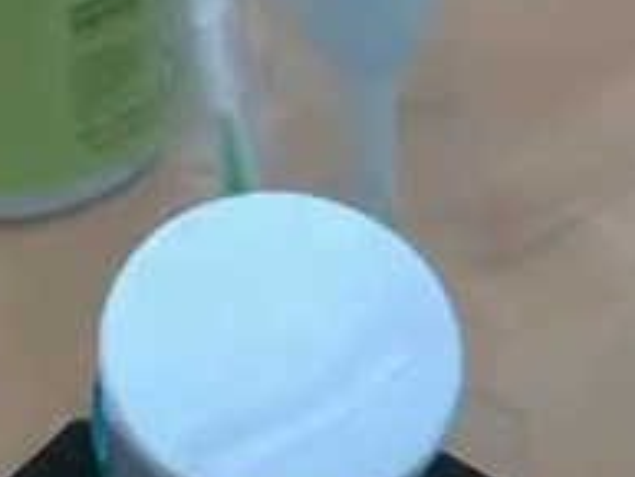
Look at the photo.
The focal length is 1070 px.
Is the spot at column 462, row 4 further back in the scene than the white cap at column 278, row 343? yes
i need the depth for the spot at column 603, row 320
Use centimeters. 29.6 cm
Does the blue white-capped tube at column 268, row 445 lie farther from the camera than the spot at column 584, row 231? no
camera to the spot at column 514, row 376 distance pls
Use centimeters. 28.2 cm
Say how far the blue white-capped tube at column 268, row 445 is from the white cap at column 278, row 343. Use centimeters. 0.8 cm
